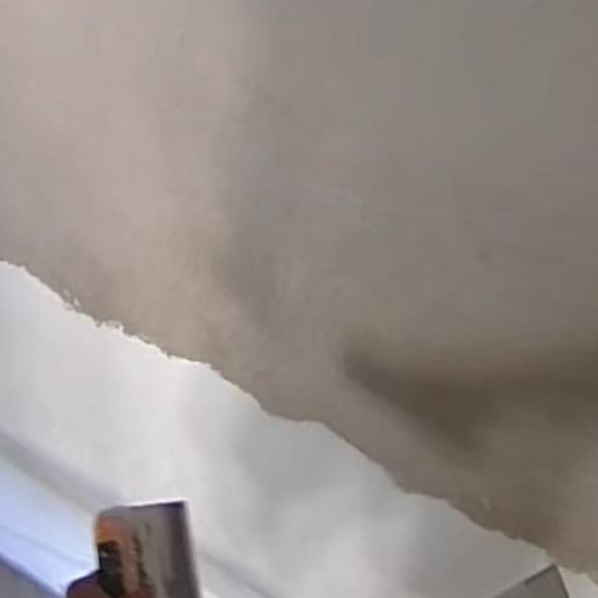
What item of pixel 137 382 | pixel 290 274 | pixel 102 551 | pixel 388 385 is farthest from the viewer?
pixel 137 382

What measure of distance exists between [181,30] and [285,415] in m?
0.510

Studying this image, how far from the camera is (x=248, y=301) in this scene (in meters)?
0.829

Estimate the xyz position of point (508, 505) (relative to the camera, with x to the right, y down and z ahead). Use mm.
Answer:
(214, 213, 923)

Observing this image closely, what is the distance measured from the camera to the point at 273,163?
0.653m

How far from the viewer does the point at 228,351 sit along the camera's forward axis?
3.037ft

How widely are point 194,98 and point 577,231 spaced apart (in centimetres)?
29.5

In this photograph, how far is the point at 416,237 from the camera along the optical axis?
0.655 metres

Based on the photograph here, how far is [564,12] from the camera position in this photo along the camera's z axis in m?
0.458

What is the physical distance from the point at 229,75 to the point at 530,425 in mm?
425

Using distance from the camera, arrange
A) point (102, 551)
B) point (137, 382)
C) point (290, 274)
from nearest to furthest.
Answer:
point (102, 551) < point (290, 274) < point (137, 382)

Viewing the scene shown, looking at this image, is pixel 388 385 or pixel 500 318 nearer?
pixel 500 318

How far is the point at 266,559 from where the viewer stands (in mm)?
1496

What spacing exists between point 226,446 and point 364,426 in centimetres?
30.8

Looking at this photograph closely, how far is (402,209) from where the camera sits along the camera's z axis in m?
0.636

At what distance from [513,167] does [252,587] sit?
123.9 cm

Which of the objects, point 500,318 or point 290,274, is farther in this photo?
point 290,274

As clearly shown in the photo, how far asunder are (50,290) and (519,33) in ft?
2.397

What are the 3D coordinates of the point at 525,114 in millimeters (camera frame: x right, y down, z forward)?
(135, -112, 510)

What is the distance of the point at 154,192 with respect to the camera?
758 mm

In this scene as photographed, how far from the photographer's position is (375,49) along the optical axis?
1.709 feet

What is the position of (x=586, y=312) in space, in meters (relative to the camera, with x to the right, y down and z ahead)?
(0.205, 0.008, 0.634)
